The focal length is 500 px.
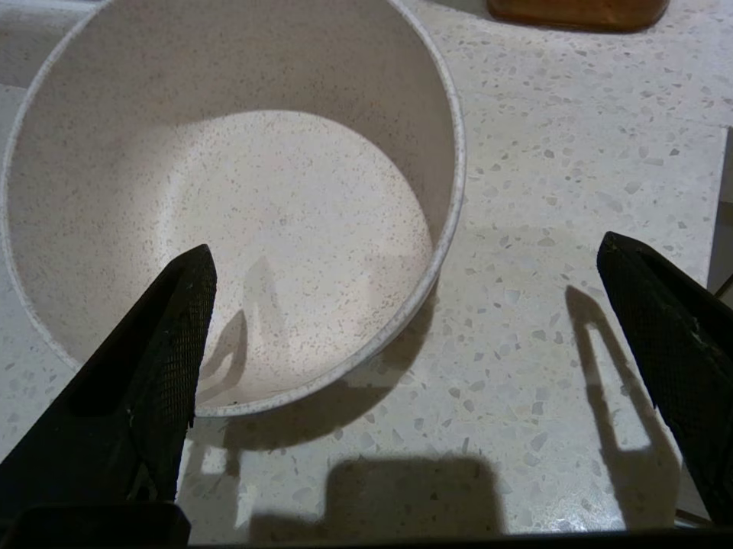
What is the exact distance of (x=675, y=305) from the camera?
96mm

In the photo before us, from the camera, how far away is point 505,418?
0.141 meters

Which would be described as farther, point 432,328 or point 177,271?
point 432,328

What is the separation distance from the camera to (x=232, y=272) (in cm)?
17.6

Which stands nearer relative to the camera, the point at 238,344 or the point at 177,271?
the point at 177,271

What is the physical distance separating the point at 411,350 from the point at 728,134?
140 mm

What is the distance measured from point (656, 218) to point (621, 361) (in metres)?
0.052

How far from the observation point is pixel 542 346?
0.489 ft

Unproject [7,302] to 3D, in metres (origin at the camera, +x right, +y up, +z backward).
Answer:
(-0.144, -0.011, -0.197)

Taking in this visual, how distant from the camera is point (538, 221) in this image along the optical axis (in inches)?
6.70

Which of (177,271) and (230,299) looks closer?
(177,271)

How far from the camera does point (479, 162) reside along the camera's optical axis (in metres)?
0.187

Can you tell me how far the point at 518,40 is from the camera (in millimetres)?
213

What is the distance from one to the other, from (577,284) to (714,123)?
84 millimetres

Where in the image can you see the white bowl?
[224, 191]

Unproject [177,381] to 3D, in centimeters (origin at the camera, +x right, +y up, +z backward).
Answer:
(-3.6, -2.0, -9.3)

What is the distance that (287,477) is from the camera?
144mm

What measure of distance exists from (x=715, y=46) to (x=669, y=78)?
0.025 meters
